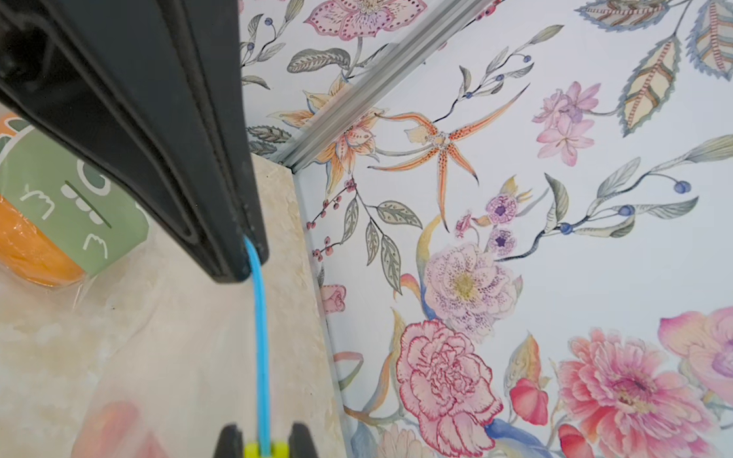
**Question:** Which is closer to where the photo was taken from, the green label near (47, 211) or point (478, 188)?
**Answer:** green label near (47, 211)

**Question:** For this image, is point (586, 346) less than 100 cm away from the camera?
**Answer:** yes

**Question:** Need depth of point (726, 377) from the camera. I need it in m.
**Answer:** 0.445

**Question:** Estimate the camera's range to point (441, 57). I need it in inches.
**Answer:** 27.5

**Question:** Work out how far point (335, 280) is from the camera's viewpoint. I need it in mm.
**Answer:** 751

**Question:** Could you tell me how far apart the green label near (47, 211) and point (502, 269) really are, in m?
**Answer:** 0.505

